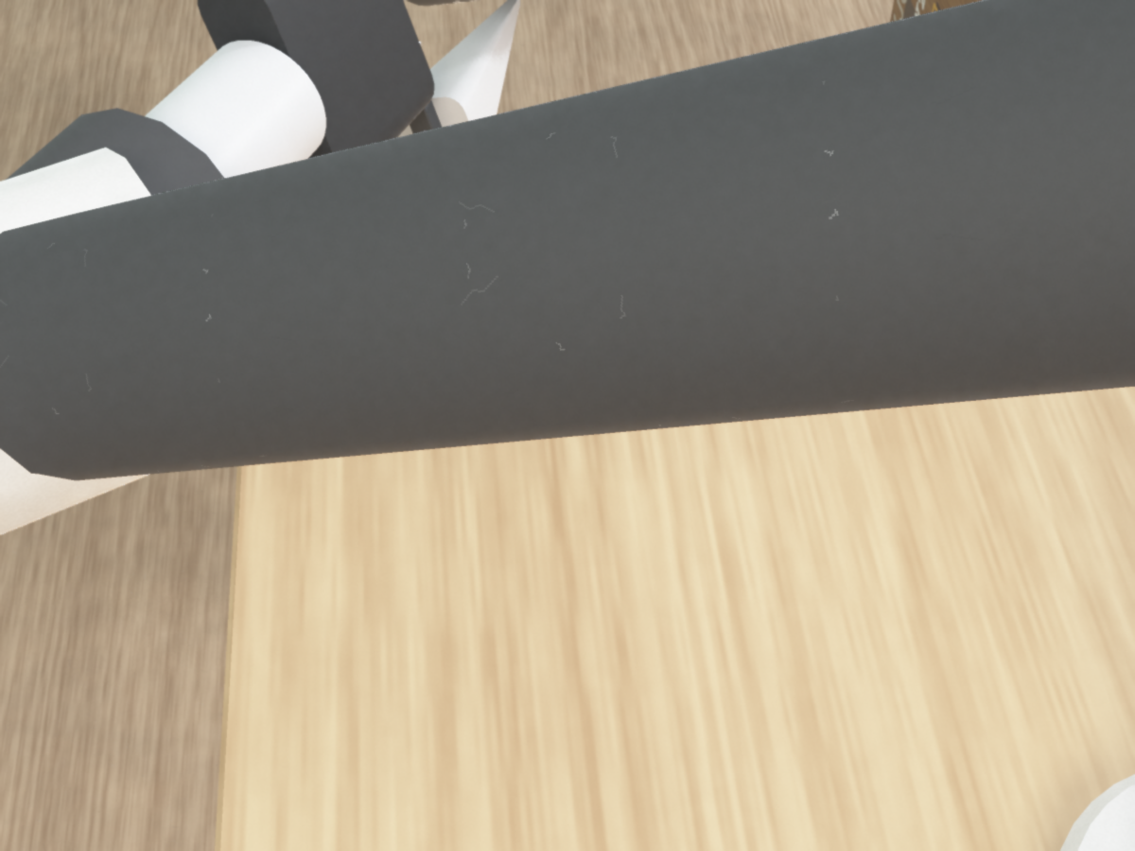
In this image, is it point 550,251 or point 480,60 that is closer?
point 550,251

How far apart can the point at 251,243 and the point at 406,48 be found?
235 millimetres

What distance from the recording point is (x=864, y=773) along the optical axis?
1.668 feet

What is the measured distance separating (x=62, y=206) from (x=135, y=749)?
0.970 meters

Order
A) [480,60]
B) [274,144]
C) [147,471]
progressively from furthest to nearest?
1. [480,60]
2. [274,144]
3. [147,471]

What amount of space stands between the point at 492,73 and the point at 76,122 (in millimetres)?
182

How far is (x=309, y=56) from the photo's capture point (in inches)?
19.88

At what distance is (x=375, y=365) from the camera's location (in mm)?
314

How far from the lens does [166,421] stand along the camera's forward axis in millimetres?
353

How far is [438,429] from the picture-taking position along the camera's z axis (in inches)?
12.70

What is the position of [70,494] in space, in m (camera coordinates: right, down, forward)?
(-0.122, 0.017, 0.414)

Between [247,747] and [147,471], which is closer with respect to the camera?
[147,471]

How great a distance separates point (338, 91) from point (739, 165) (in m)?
0.279

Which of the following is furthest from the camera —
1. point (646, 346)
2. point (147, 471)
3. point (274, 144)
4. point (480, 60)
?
point (480, 60)

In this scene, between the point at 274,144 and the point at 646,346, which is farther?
the point at 274,144

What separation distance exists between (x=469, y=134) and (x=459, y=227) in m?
0.023

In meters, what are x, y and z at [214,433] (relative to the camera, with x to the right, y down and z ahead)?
(-0.074, 0.002, 0.352)

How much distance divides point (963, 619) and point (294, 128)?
10.36 inches

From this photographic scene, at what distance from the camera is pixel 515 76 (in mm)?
1917

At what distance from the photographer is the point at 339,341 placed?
1.035 feet

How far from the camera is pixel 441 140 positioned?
0.314 meters

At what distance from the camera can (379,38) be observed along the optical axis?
0.534 meters

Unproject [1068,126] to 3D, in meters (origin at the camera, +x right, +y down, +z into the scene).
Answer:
(0.069, -0.041, 0.232)
